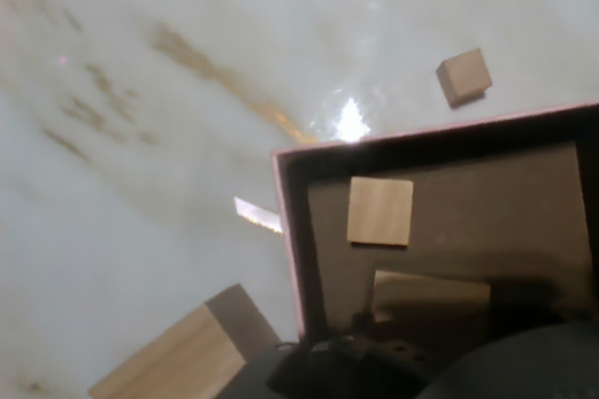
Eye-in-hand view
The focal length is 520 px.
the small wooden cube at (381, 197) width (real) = 0.028 m
